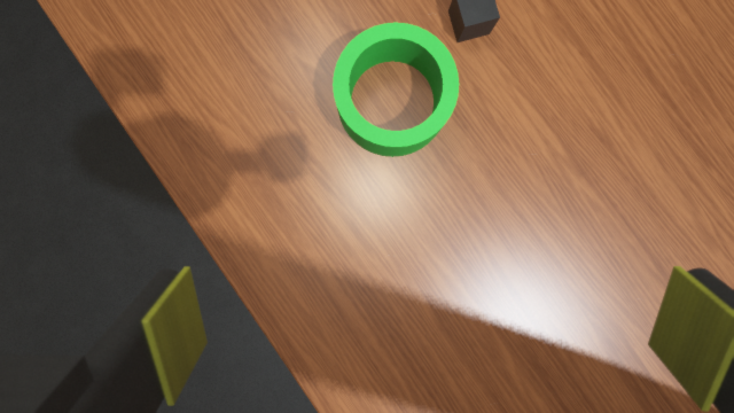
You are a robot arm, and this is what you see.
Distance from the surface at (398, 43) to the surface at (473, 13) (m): 0.07m
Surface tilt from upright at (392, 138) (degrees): 90°
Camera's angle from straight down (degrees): 3°
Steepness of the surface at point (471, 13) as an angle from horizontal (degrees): 0°
